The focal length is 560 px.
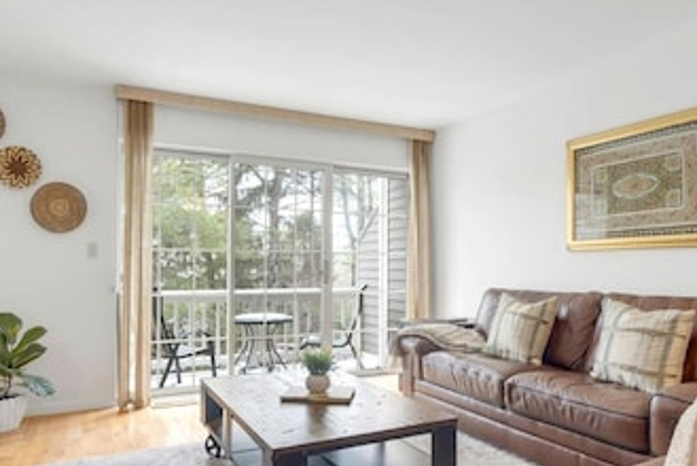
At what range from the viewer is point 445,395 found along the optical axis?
346 cm

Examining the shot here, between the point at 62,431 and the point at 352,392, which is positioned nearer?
the point at 352,392

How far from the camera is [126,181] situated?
13.5 feet

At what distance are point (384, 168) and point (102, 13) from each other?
2824 mm

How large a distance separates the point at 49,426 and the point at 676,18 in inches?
176

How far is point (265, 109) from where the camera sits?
455 cm

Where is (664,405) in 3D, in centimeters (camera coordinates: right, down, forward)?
(130, 71, 222)

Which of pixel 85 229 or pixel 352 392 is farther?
pixel 85 229

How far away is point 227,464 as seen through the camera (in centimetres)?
282

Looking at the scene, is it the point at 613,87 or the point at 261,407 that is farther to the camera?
the point at 613,87

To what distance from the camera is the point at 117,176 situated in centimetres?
417

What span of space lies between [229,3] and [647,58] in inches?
97.2

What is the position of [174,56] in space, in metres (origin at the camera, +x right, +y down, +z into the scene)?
(-1.07, -1.08, 3.54)

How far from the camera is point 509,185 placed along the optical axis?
445 cm

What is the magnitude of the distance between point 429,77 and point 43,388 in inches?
128

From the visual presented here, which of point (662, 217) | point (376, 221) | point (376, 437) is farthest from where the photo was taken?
point (376, 221)

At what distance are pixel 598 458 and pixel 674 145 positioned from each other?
73.9 inches

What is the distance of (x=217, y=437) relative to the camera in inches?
112

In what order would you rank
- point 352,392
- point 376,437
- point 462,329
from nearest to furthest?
point 376,437
point 352,392
point 462,329

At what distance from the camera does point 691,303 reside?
2896 millimetres

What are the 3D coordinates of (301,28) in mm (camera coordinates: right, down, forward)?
(-249, -1113, 3126)

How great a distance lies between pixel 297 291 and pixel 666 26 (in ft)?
10.6

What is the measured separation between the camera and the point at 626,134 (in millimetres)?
3460
